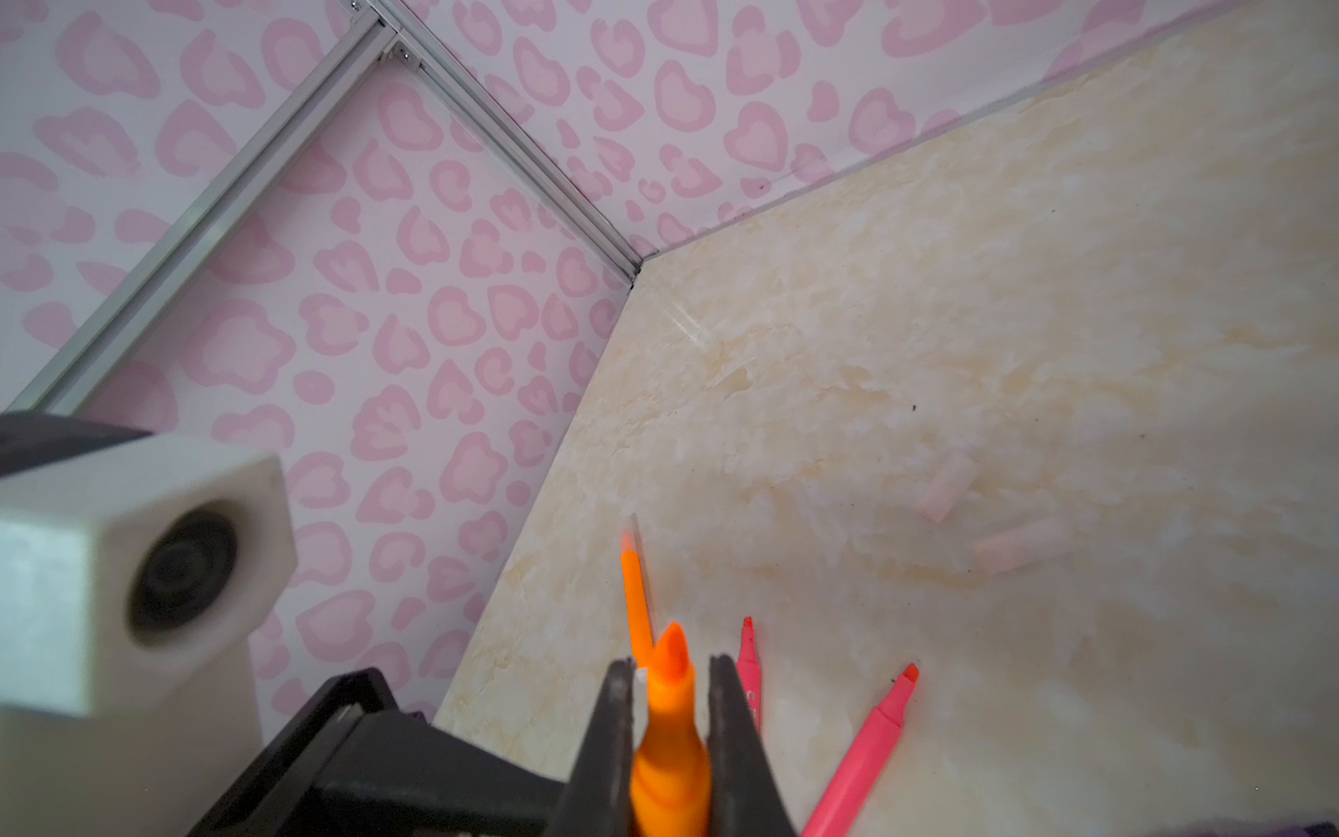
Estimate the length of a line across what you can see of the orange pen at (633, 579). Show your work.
Actual span: about 11.2 cm
Opposite edges: (626, 528), (645, 667)
Apparent span = sqrt((645 - 626)^2 + (667 - 528)^2) = 140 px
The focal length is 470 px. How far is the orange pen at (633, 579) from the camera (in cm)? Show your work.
Distance = focal length * actual span / apparent span = 470 * 11.2 / 140 = 37.6 cm
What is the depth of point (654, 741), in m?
0.069
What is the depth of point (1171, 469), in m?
0.202
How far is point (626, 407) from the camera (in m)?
0.534
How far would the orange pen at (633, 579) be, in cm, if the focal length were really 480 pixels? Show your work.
Distance = focal length * actual span / apparent span = 480 * 11.2 / 140 = 38.4 cm
